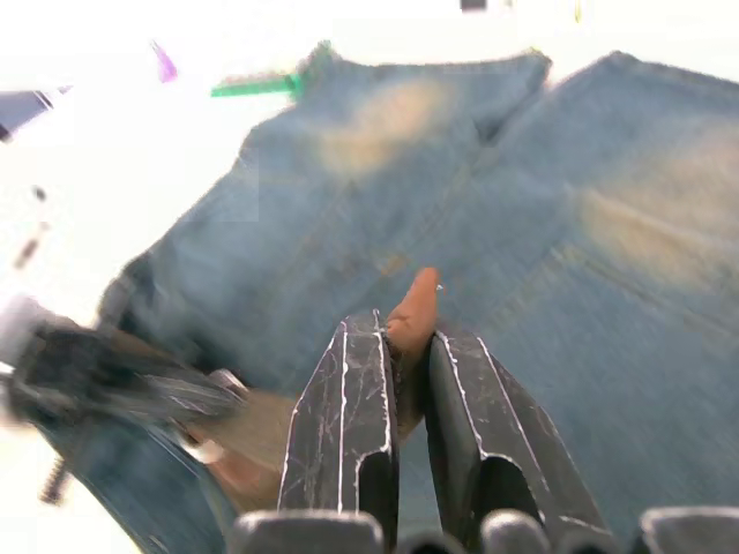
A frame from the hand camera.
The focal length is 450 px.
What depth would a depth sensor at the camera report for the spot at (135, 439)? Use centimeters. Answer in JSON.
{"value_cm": 26.1}
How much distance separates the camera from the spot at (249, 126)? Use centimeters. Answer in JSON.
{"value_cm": 49.4}
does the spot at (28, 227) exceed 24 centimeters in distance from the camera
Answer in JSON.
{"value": true}
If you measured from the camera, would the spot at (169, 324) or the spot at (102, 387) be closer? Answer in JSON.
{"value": "spot at (102, 387)"}
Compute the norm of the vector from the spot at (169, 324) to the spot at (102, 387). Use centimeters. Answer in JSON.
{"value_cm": 9.1}
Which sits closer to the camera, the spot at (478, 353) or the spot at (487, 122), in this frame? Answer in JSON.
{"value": "spot at (478, 353)"}
